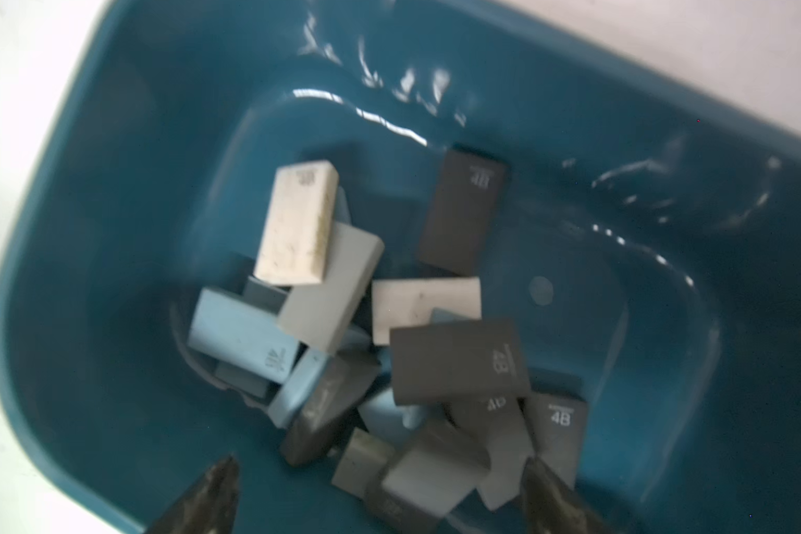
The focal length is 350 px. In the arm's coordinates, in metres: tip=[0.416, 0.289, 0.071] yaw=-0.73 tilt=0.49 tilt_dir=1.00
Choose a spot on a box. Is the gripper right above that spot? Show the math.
Box: at (112, 239)
Spot straight below the gripper: (384, 412)
Gap right in the picture ≈ -0.106 m
Gap up in the picture ≈ 0.065 m
Picture right, in the arm's axes = (cos(yaw), sin(yaw)) = (cos(-0.73), sin(-0.73)) = (0.745, -0.667)
Picture up, in the arm's axes = (-sin(yaw), cos(yaw)) = (0.667, 0.745)
Move = gap right * picture right + gap up * picture up = -0.106 * (0.745, -0.667) + 0.065 * (0.667, 0.745) = (-0.036, 0.119) m
New position = tip + move = (0.416, 0.289) + (-0.036, 0.119) = (0.380, 0.408) m
Length of the move = sqrt((-0.036)^2 + 0.119^2) = 0.124 m
Lined up (within 0.02 m)? 0.124 >= 0.02, so no
